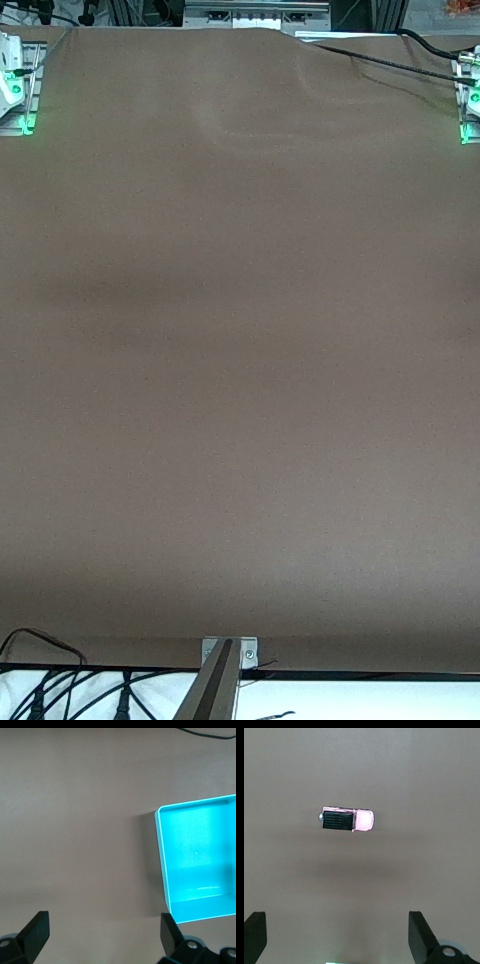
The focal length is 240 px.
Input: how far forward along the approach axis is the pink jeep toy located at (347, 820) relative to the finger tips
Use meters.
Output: about 0.412 metres
